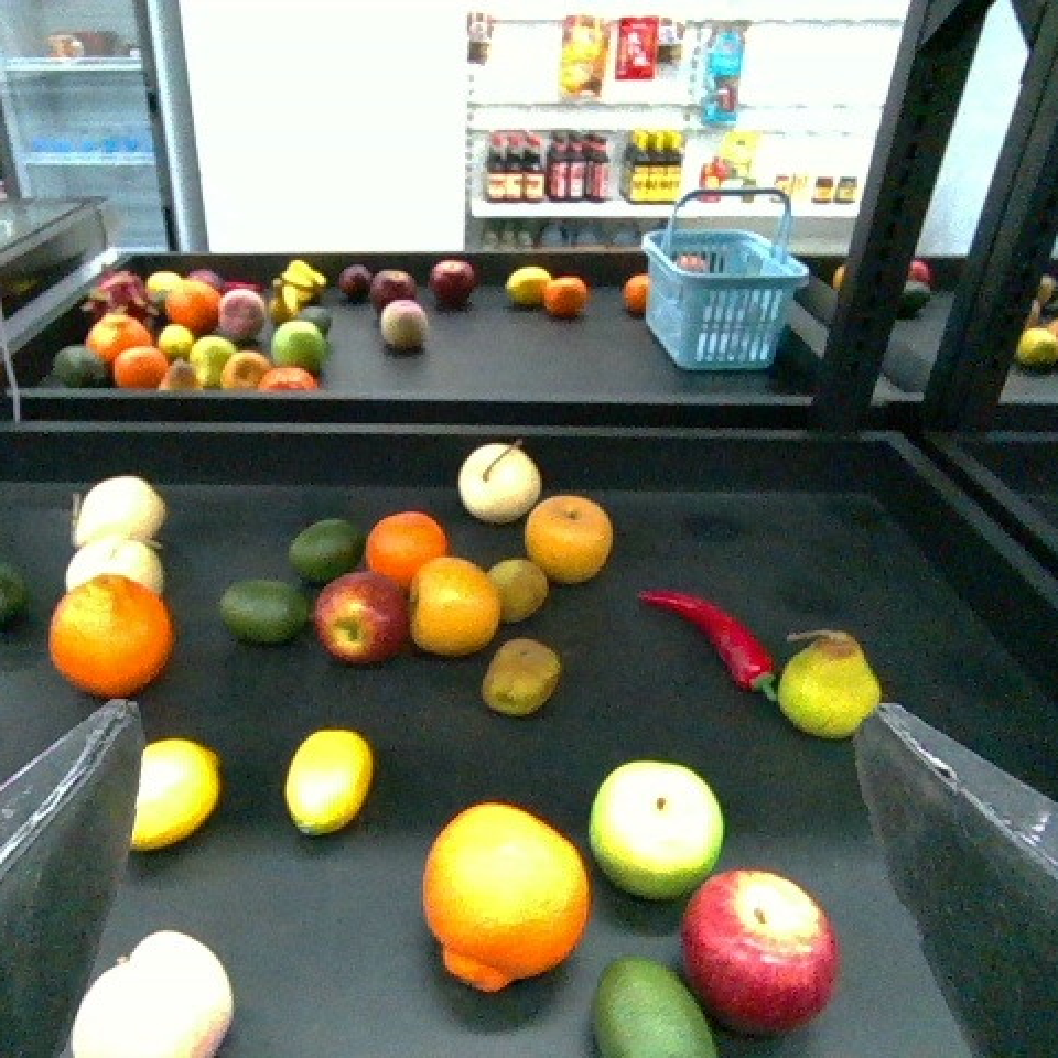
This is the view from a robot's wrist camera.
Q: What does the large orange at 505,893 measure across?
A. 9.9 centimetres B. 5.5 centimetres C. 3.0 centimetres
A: A. 9.9 centimetres
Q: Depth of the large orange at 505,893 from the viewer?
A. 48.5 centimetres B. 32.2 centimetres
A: A. 48.5 centimetres
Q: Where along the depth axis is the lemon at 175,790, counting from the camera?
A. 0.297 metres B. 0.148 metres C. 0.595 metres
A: C. 0.595 metres
